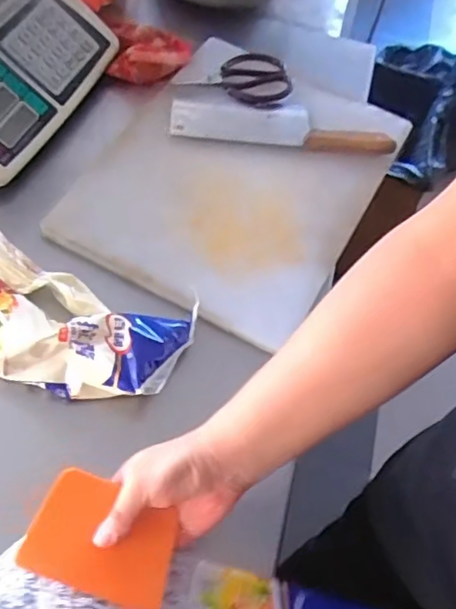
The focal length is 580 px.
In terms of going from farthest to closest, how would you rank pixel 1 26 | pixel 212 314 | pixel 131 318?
pixel 1 26
pixel 212 314
pixel 131 318

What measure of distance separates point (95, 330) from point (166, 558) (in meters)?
0.236

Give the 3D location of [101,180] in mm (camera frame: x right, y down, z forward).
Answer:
(-165, -148, 757)

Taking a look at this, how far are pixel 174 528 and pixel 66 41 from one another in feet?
2.269

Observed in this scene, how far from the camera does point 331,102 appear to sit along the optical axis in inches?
36.71

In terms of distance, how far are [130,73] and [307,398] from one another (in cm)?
63.1

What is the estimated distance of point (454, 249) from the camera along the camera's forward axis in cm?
41.6

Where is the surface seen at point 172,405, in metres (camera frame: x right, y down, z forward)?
(-0.065, 0.121, 0.651)

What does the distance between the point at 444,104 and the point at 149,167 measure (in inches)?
48.33

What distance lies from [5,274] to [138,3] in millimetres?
609

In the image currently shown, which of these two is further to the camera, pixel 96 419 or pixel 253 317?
pixel 253 317

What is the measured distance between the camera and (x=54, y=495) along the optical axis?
469mm

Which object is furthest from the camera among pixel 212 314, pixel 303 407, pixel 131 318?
pixel 212 314

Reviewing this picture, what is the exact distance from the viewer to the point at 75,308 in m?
0.647

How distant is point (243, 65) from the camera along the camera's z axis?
937mm

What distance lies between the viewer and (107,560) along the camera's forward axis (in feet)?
1.510

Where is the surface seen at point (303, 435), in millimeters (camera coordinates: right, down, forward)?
(58, 109, 462)

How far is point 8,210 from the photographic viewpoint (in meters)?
0.751

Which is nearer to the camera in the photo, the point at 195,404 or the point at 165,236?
the point at 195,404

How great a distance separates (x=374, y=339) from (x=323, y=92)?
0.610 meters

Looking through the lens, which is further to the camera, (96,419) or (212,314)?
(212,314)

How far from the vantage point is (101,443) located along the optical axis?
611 mm

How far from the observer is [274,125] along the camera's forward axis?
2.899 feet
